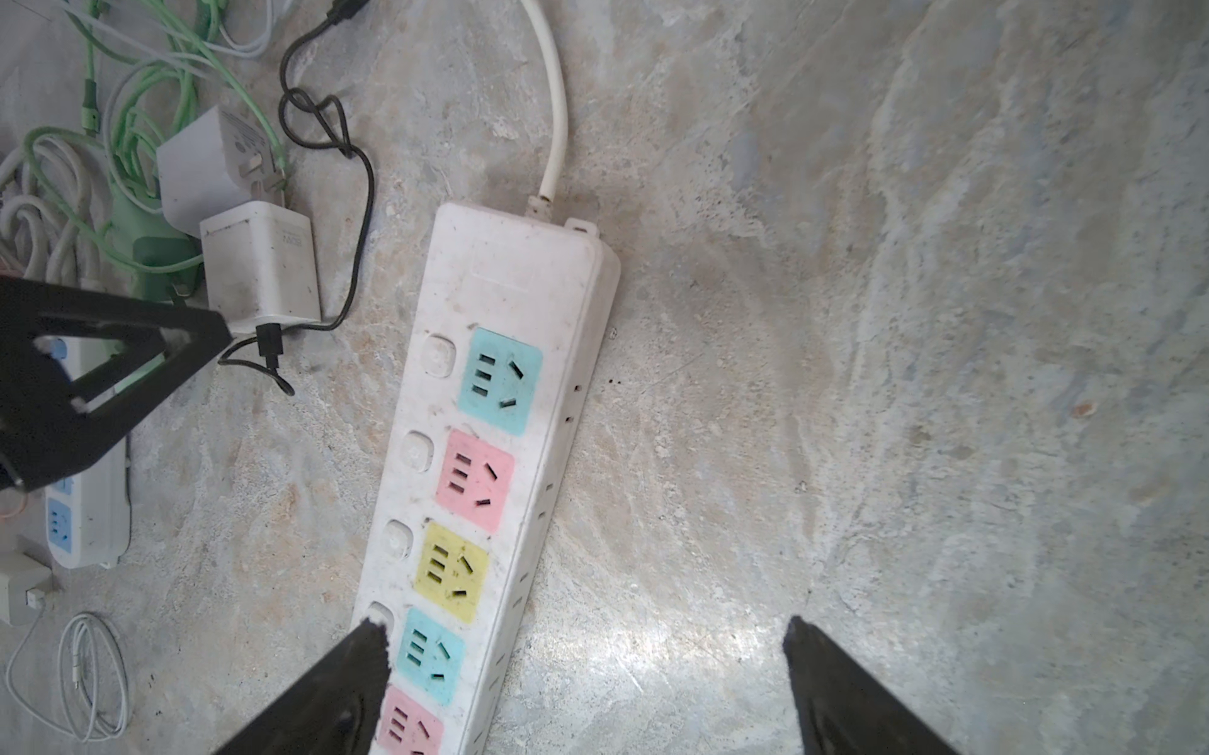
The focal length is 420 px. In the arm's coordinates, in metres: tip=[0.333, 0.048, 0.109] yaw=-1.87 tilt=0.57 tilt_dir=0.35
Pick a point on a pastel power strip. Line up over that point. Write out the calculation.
Pastel power strip: at (518, 289)
Where the gripper would land: (669, 519)
Error right in the picture ≈ -0.056 m
Error up in the picture ≈ 0.090 m
Picture right, in the arm's axes = (cos(yaw), sin(yaw)) = (cos(-1.87), sin(-1.87)) = (-0.295, -0.956)
Picture up, in the arm's axes = (-sin(yaw), cos(yaw)) = (0.956, -0.295)
Move = error right · picture right + error up · picture up = -0.056 · (-0.295, -0.956) + 0.090 · (0.956, -0.295) = (0.103, 0.027) m
Target = tip + move = (0.333, 0.048) + (0.103, 0.027) = (0.436, 0.075) m
Distance to move = √(0.103² + 0.027²) = 0.106 m
Already lined up (within 0.02 m)? 0.106 ≥ 0.02, so no
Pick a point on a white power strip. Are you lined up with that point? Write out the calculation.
White power strip: at (85, 499)
Where the gripper would land: (669, 519)
Error right in the picture ≈ -0.427 m
Error up in the picture ≈ -0.024 m (measured in the arm's xy plane; from this camera angle, the point appears above the landing spot)
Picture right, in the arm's axes = (cos(yaw), sin(yaw)) = (cos(-1.87), sin(-1.87)) = (-0.295, -0.956)
Picture up, in the arm's axes = (-sin(yaw), cos(yaw)) = (0.956, -0.295)
Move = error right · picture right + error up · picture up = -0.427 · (-0.295, -0.956) + (-0.024) · (0.956, -0.295) = (0.103, 0.415) m
Target = tip + move = (0.333, 0.048) + (0.103, 0.415) = (0.436, 0.463) m
Distance to move = √(0.103² + 0.415²) = 0.428 m
Lined up (within 0.02 m)? 0.428 ≥ 0.02, so no
